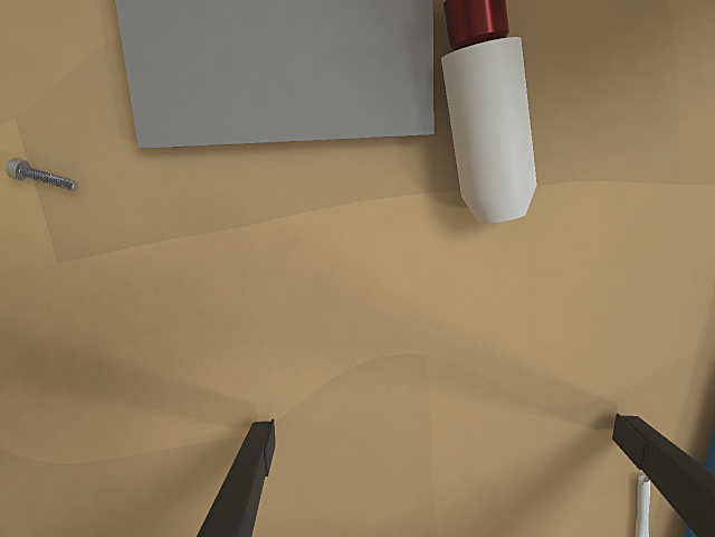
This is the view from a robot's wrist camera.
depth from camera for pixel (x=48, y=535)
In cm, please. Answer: 16.0 cm
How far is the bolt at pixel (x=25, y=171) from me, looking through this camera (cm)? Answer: 12.6 cm
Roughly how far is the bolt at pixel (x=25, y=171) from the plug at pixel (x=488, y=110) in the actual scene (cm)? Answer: 12.2 cm
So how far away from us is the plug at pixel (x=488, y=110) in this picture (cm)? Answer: 10.8 cm
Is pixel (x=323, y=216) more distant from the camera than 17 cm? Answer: no
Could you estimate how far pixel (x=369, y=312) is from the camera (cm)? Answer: 14.0 cm
